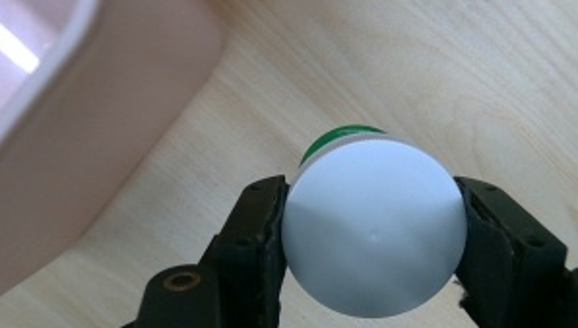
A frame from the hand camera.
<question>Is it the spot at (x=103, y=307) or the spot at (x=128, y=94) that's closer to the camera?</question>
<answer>spot at (x=128, y=94)</answer>
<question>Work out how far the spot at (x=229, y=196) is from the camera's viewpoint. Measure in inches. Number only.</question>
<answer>8.3</answer>
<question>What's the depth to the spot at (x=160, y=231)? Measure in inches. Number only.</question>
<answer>8.5</answer>
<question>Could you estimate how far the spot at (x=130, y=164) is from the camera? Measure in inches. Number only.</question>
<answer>7.7</answer>
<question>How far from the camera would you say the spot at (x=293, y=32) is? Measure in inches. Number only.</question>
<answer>7.7</answer>
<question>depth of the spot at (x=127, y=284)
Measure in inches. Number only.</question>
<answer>8.7</answer>
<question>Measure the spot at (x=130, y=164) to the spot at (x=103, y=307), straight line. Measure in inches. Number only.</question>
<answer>3.3</answer>
